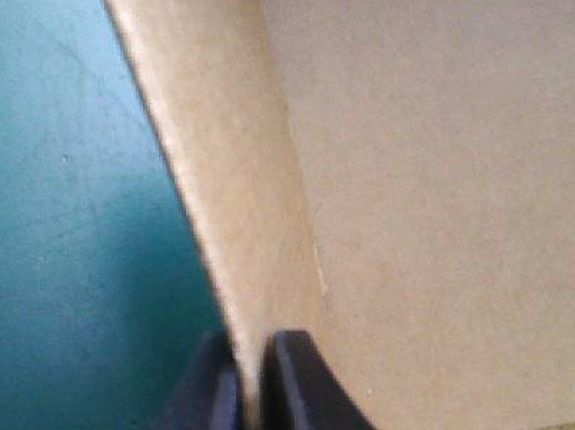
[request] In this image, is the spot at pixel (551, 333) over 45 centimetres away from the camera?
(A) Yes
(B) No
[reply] (B)
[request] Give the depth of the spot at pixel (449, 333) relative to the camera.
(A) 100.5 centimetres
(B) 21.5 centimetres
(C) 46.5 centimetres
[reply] (B)
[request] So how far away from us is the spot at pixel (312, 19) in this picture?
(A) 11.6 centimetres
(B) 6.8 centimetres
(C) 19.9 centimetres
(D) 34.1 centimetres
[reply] (C)
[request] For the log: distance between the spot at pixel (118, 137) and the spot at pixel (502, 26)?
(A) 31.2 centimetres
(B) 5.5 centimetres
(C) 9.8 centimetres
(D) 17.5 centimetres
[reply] (D)
